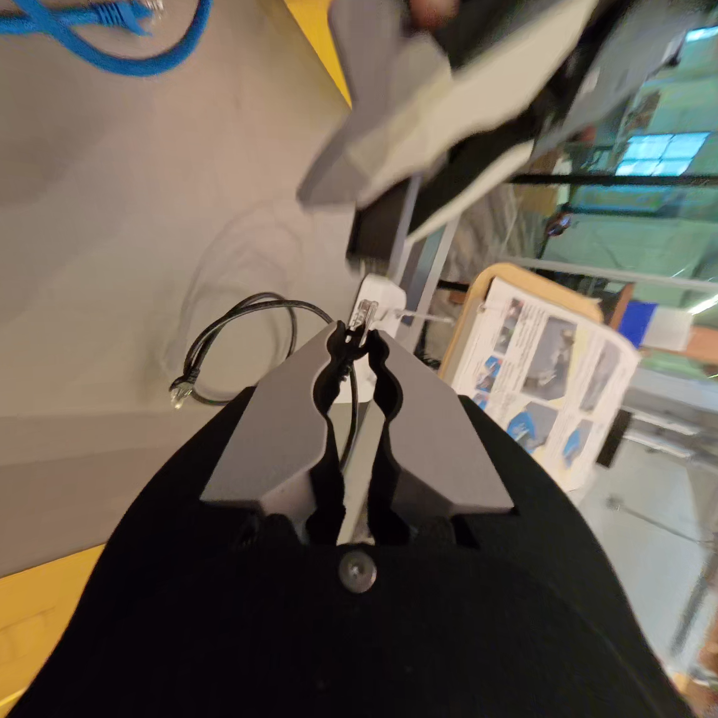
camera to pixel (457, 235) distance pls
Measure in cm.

262.4

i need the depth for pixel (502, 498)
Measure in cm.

6.5

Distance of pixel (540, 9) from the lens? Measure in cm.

7.4

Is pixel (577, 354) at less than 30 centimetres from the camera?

no

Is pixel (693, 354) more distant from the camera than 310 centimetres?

no

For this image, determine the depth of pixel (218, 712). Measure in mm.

37

